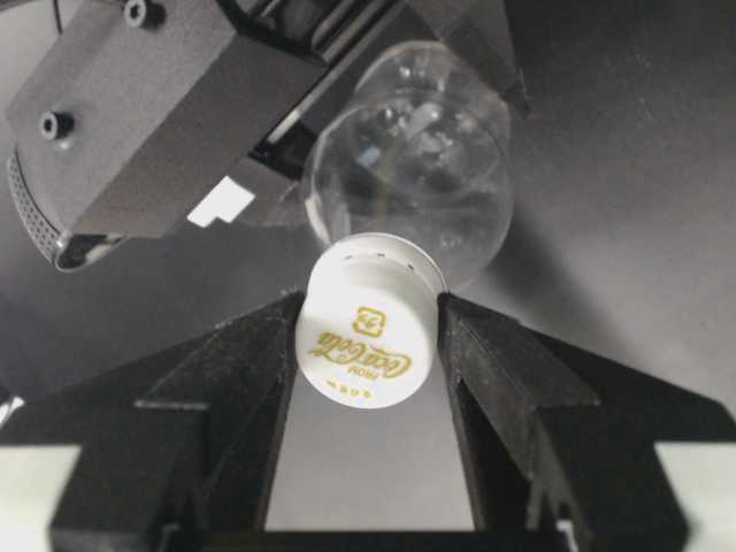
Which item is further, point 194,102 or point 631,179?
point 631,179

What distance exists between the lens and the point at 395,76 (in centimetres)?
24.6

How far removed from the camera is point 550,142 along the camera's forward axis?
1.054 ft

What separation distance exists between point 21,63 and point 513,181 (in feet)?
0.786

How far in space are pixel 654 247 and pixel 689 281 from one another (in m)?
0.023

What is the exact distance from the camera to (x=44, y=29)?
34.9 cm

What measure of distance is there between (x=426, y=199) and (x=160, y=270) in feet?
0.742

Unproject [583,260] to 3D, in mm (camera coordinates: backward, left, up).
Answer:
(-342, -101, 12)

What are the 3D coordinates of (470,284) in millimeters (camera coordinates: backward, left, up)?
(-358, -51, 1)

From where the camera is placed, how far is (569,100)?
31.2 centimetres

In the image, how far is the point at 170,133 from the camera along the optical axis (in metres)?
0.148

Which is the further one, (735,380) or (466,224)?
(735,380)

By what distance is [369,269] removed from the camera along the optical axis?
0.542ft

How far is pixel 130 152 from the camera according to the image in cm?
14.7

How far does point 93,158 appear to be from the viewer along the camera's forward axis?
0.151m

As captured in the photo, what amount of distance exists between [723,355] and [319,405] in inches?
8.08

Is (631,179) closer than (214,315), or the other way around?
(631,179)

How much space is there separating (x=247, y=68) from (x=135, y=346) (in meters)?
0.306

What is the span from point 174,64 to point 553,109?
212 millimetres

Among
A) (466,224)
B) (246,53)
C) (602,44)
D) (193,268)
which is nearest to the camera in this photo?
(246,53)

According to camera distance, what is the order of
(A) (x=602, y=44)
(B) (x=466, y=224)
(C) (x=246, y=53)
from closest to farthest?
(C) (x=246, y=53) < (B) (x=466, y=224) < (A) (x=602, y=44)

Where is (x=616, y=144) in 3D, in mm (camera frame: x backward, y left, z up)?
(-316, -107, 60)

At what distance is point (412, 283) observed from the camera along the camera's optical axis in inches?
6.52
